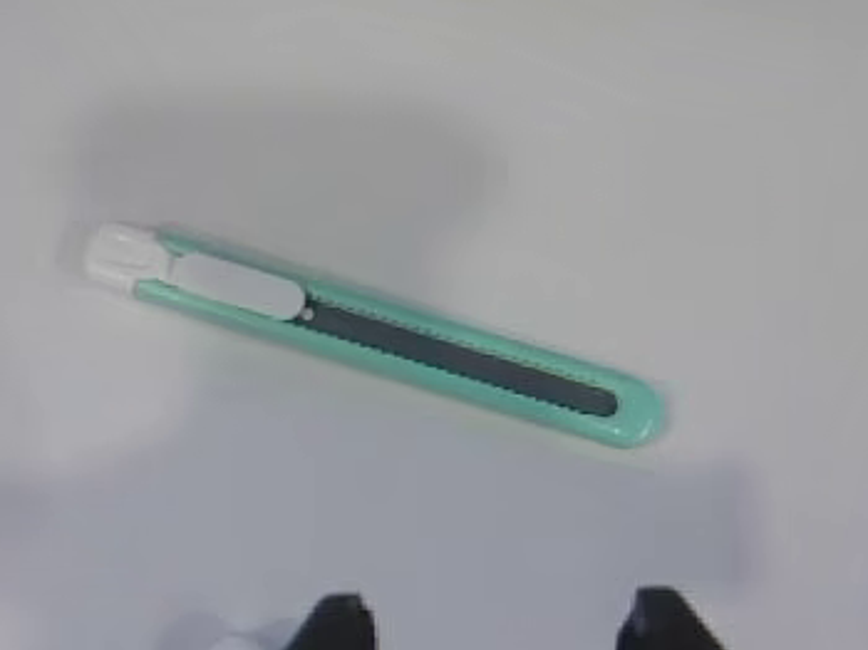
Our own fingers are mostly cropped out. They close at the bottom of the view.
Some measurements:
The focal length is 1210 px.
The arm's lateral step to align the jaws with the teal utility knife located at (234, 289) is 5.2cm left.
The fingertips would draw level with the teal utility knife located at (234, 289) after a forward move of 14.6cm.
